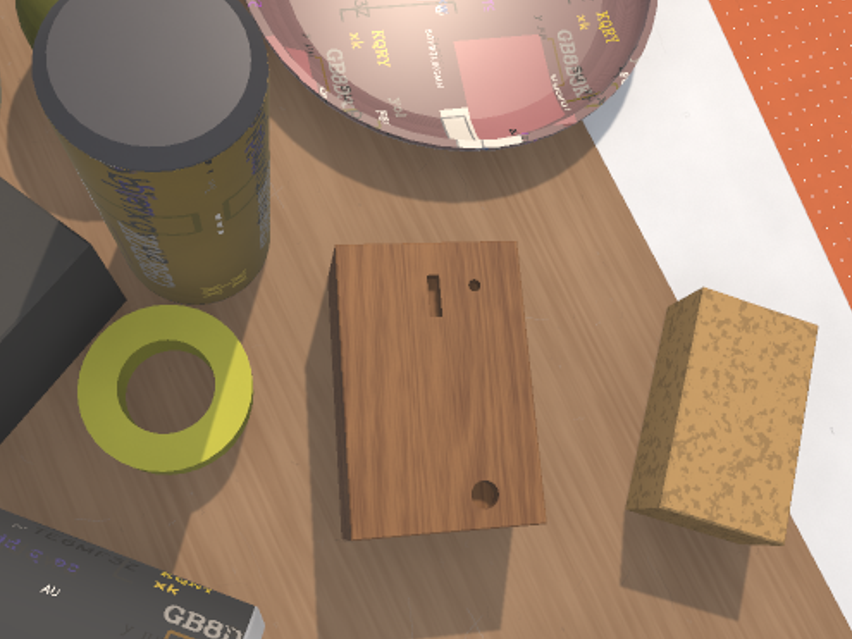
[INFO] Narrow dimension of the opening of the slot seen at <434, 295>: 4 mm
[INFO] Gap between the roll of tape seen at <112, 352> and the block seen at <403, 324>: 29 mm
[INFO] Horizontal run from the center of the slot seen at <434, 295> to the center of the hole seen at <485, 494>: 68 mm
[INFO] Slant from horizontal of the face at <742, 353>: 0 degrees
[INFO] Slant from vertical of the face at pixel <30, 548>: 30 degrees
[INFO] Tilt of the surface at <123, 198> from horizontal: 90 degrees
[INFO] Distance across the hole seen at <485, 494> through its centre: 9 mm
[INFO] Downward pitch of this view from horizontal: 74 degrees
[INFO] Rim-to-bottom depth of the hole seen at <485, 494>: 7 mm
